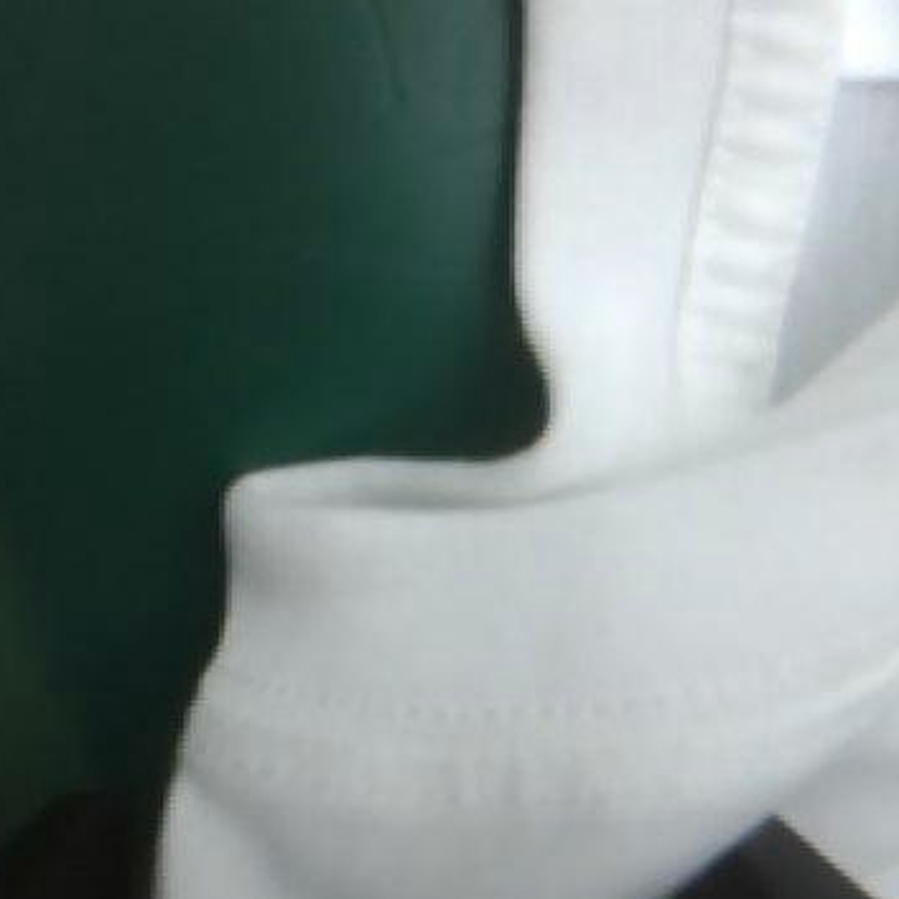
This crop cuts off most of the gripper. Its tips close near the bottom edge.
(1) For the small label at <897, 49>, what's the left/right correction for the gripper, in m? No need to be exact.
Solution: 0.04 right
